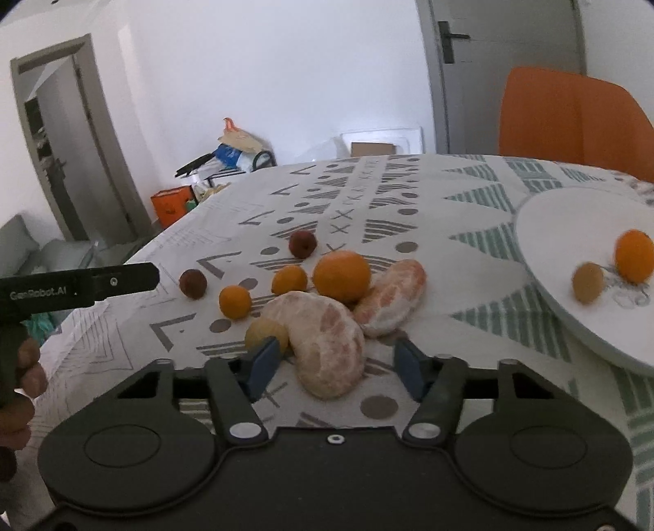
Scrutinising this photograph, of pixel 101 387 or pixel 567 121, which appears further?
pixel 567 121

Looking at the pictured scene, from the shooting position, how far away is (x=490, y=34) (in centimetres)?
101.7

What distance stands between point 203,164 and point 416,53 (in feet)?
4.85

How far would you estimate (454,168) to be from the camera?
372mm

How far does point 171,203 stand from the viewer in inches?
85.90

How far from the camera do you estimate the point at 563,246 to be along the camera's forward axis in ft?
0.61

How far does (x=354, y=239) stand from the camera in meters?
0.27

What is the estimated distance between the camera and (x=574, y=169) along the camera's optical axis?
0.33 m

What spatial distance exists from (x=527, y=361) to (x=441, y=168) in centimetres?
30.5

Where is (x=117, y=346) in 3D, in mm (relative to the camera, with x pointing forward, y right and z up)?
(207, -188, -66)

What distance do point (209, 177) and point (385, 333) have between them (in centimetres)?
201.0

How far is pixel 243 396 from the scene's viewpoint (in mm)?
71

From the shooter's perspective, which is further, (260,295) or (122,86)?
(122,86)

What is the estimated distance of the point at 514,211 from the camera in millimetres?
258

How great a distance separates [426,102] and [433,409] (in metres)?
1.65

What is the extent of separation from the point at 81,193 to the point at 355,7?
9.444ft

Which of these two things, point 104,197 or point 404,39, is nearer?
point 404,39

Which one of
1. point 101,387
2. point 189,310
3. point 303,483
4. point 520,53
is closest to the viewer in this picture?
point 303,483

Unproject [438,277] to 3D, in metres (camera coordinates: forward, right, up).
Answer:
(0.209, 0.073, -0.006)

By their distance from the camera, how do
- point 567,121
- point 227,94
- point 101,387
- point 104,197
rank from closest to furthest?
point 101,387 → point 567,121 → point 227,94 → point 104,197

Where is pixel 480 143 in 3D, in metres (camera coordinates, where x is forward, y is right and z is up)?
(1.390, 0.764, 0.669)

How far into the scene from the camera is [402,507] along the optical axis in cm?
3.6

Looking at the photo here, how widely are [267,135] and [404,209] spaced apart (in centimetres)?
176.3
